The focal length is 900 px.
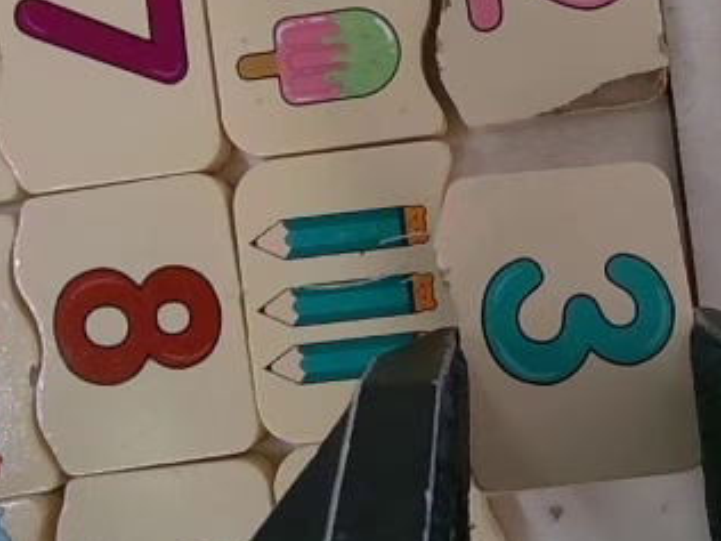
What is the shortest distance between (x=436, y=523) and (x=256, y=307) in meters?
0.052

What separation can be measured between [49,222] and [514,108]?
6.0 centimetres

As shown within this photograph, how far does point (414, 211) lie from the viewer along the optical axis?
0.364 ft

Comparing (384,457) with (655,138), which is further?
(655,138)

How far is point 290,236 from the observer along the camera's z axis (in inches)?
4.47

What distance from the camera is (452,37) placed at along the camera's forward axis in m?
0.110

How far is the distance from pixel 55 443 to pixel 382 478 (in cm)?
6.2

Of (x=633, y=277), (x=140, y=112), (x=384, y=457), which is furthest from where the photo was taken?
(x=140, y=112)

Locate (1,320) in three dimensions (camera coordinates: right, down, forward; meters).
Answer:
(-0.045, 0.006, 0.120)

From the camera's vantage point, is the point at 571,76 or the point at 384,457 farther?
the point at 571,76

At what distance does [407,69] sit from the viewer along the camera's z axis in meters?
0.111

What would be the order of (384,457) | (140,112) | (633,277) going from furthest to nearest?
(140,112), (633,277), (384,457)

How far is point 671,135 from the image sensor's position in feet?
0.349

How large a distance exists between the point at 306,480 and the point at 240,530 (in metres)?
0.046

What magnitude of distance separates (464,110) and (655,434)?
0.045 meters

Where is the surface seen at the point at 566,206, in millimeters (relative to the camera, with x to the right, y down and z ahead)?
(23, -7, 97)

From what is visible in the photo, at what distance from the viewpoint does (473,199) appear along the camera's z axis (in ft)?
0.325

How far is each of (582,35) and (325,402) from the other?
55 mm

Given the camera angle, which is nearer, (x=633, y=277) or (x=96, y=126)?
(x=633, y=277)

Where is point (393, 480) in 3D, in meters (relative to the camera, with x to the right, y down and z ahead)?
(0.003, 0.017, 0.071)

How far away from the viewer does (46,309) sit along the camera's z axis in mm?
119

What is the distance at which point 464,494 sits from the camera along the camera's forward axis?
0.086 m

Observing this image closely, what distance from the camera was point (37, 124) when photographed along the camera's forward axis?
0.390 ft
